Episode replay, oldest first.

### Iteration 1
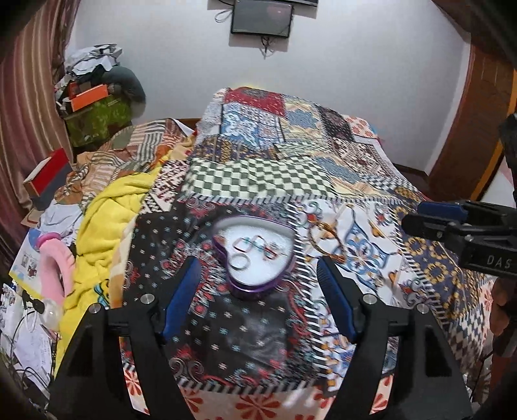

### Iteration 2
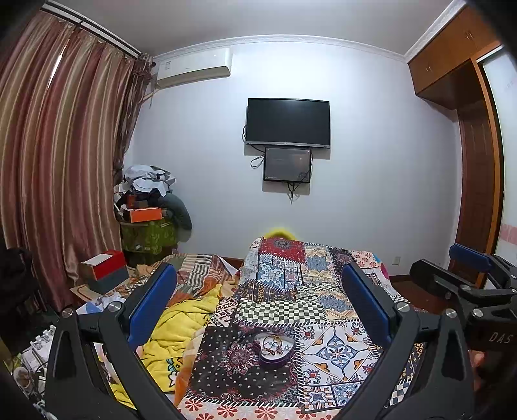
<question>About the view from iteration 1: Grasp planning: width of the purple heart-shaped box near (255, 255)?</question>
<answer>Something like 9 centimeters.</answer>
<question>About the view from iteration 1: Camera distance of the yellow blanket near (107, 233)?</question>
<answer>Roughly 29 centimeters.</answer>
